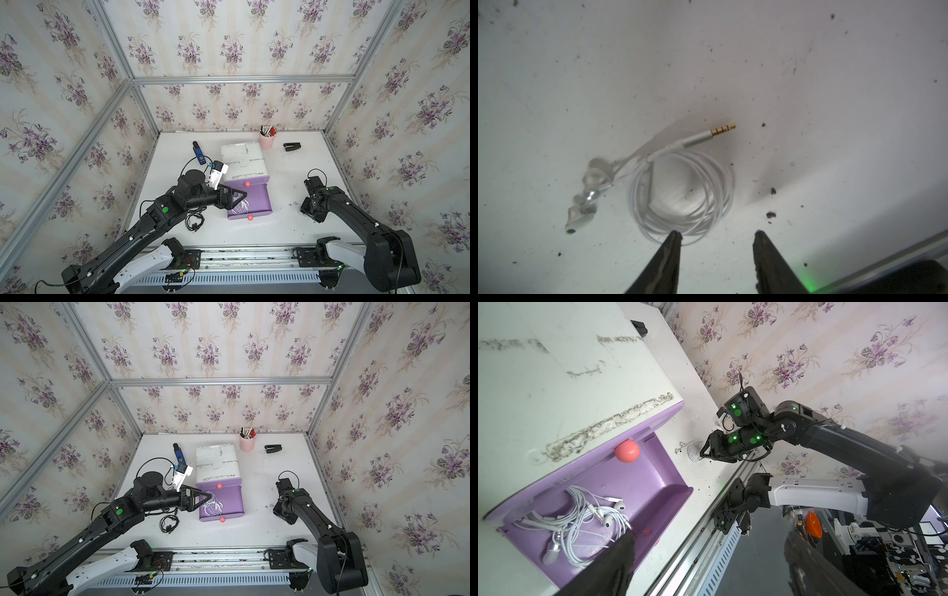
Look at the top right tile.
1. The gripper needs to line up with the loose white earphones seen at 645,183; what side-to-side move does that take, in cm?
Left 4.6 centimetres
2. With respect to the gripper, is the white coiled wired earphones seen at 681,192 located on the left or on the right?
Left
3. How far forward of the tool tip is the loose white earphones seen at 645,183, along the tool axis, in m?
0.023 metres
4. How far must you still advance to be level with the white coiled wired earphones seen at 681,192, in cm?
2.3 centimetres
